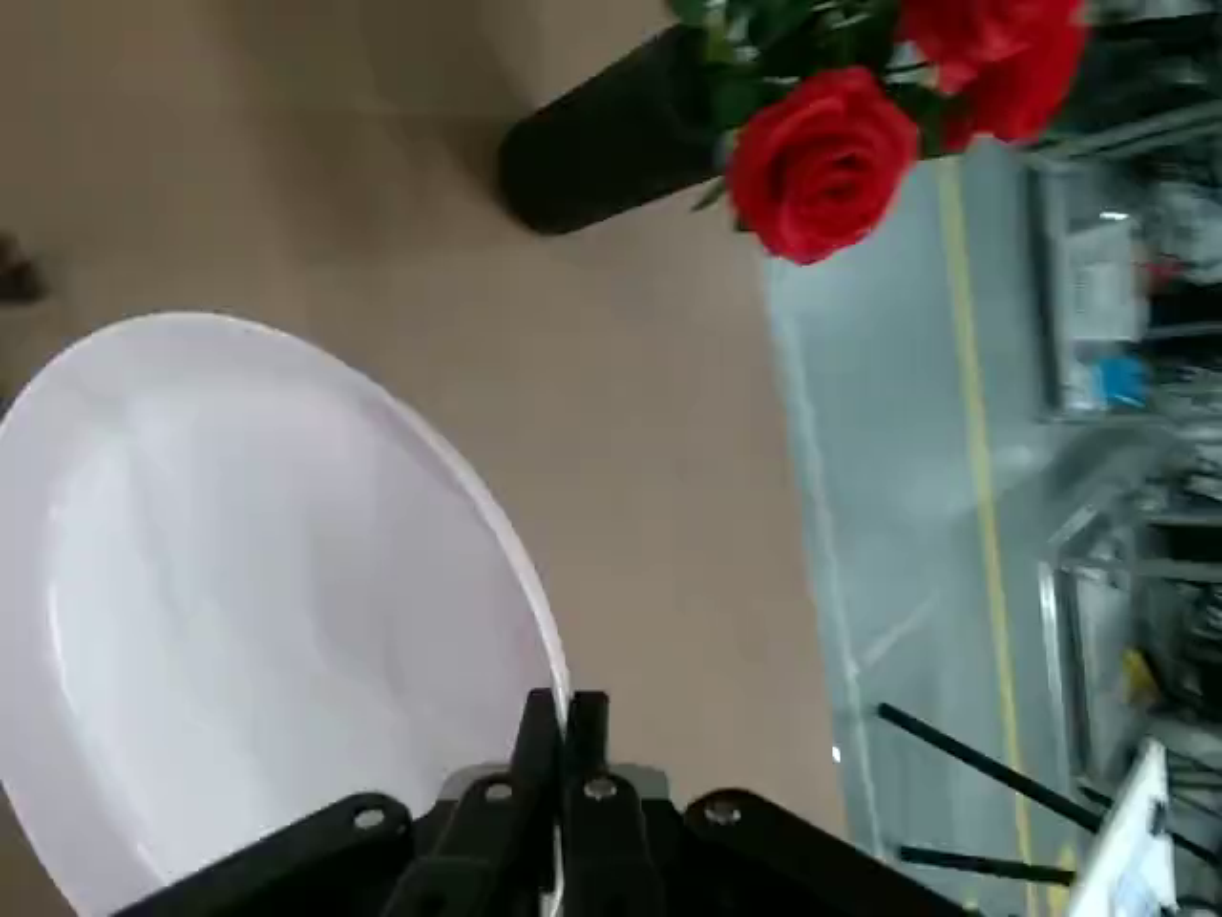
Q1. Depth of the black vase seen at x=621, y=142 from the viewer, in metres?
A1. 0.488

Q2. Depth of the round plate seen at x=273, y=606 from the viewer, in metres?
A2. 0.186

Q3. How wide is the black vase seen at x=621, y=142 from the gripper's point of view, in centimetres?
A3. 9.0

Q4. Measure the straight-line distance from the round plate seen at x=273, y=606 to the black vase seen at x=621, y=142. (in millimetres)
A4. 402

